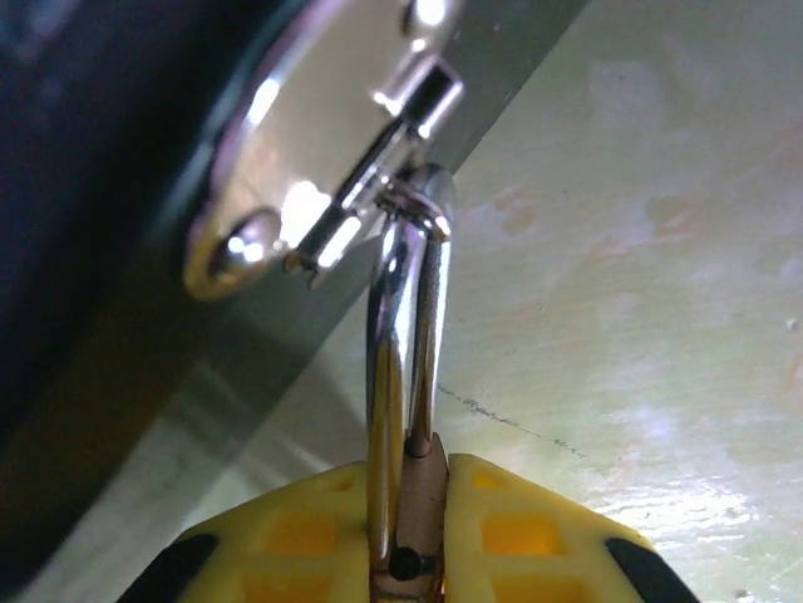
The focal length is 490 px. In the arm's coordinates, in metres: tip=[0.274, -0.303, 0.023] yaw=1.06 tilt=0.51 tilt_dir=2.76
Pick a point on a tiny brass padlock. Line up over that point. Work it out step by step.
Tiny brass padlock: at (422, 503)
Going straight down, the gripper lands at: (407, 455)
Gap right in the image ≈ 0.003 m
Gap up in the image ≈ -0.002 m
Image right, in the arm's axes = (cos(yaw), sin(yaw)) = (cos(1.06), sin(1.06)) = (0.489, 0.872)
Image up, in the arm's axes = (-sin(yaw), cos(yaw)) = (-0.872, 0.489)
Move = gap right × image right + gap up × image up = 0.003 × (0.489, 0.872) + (-0.002) × (-0.872, 0.489) = (0.003, 0.002) m
Goal = tip + move = (0.274, -0.303) + (0.003, 0.002) = (0.277, -0.301) m
Length of the move = √(0.003² + 0.002²) = 0.004 m
Lined up already (within 0.02 m)? 0.004 < 0.02, so yes
